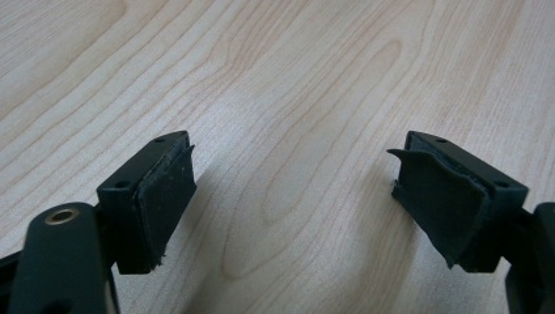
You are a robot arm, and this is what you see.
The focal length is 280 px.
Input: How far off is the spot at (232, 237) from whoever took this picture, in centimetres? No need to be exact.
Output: approximately 10 cm
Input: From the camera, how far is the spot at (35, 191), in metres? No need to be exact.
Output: approximately 0.11 m
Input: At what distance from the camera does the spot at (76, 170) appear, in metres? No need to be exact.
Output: approximately 0.11 m
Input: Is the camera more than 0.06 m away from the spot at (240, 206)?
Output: yes
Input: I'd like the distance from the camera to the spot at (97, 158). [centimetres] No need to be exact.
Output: approximately 11 cm
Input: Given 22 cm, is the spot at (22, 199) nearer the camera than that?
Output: yes
